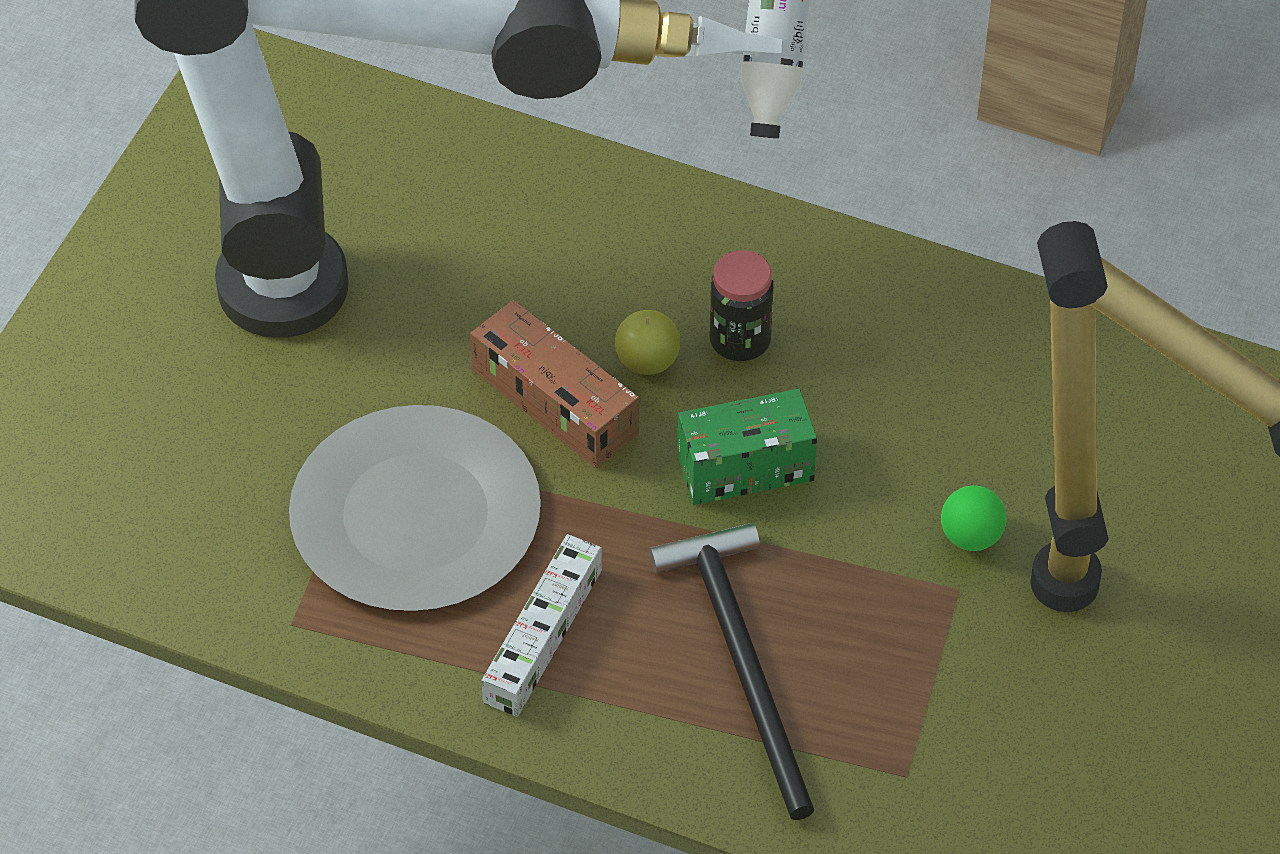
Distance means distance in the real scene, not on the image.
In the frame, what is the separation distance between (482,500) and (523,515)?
0.168 ft

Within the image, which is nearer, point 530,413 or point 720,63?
point 530,413

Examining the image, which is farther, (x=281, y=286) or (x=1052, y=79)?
(x=1052, y=79)

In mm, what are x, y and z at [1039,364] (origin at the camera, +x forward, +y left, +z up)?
(3539, -427, 67)

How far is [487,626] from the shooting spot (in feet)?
10.961

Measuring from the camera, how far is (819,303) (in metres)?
3.589

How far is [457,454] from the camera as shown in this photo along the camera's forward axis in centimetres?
346.0

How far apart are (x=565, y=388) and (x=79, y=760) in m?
1.124

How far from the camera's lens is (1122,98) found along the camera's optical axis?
15.994ft

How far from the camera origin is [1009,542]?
3402 mm

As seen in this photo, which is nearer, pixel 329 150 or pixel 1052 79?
pixel 329 150

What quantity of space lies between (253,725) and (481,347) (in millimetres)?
971

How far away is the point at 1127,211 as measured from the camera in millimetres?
4779

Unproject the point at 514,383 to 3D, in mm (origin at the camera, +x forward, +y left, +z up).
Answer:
(3478, 132, 46)

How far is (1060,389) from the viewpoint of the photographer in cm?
307.5

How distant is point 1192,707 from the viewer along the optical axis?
328.3cm

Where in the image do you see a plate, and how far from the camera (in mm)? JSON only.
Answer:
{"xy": [414, 507], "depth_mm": 3423}

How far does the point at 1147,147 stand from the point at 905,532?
160.3cm
